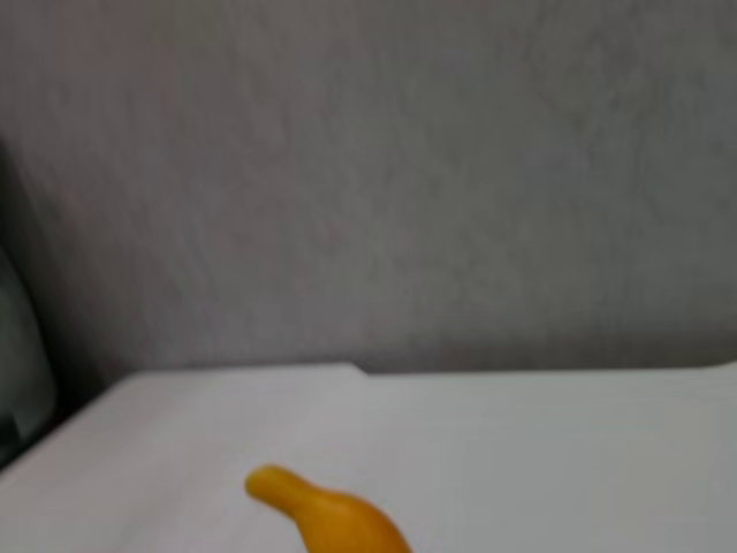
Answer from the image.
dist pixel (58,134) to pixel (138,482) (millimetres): 362
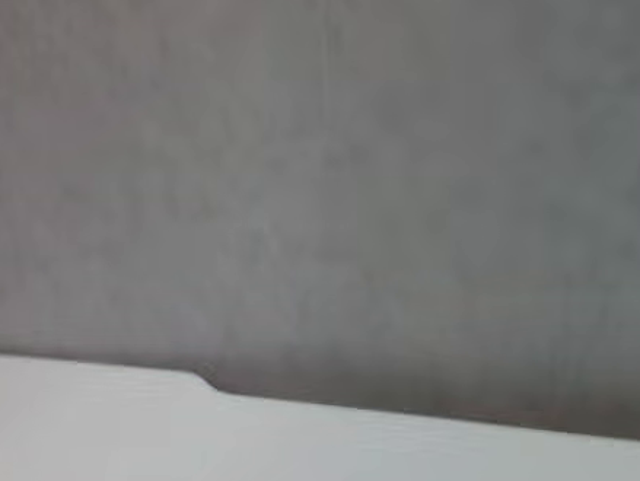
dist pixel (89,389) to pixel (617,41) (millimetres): 438
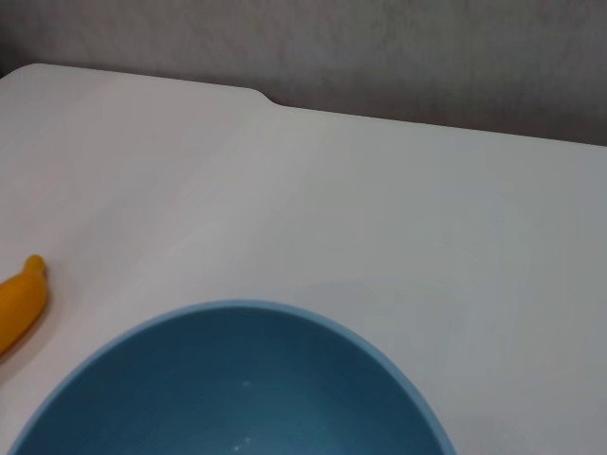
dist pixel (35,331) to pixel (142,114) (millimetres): 302
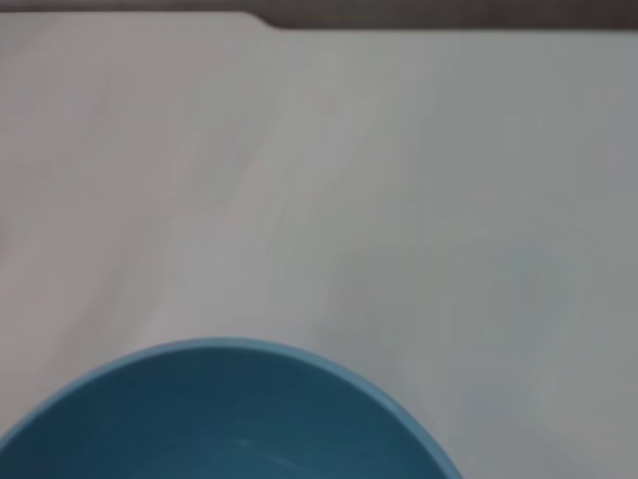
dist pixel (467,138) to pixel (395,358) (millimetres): 149
